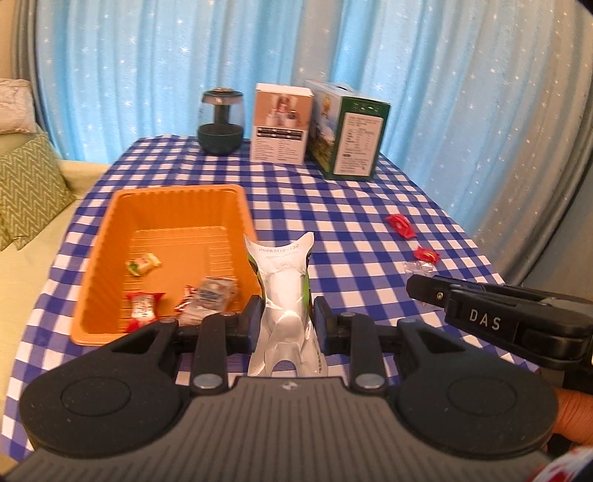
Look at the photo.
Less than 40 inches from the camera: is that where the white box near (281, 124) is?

Yes.

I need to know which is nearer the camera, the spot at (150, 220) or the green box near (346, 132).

The spot at (150, 220).

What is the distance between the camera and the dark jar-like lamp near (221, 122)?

25.7 inches.

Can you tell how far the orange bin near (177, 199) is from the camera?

16.3 inches.

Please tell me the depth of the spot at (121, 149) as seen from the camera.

40.2 inches.

